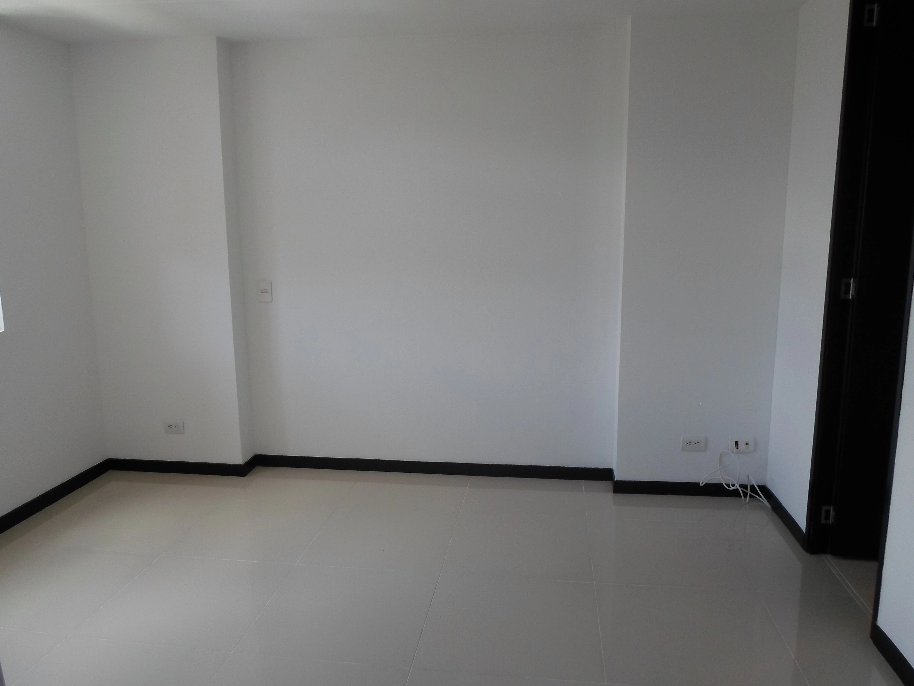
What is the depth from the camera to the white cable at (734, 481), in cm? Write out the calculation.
Edges: (701, 479), (769, 505)
Physical size across the view ≈ 36.2 cm
Size in the image = √((769 - 701)² + (505 - 479)²) = 73 px
Focal length ≈ 660 px
Depth = focal length · physical size / size in the image = 660 · 36.2 / 73 = 327.3 cm
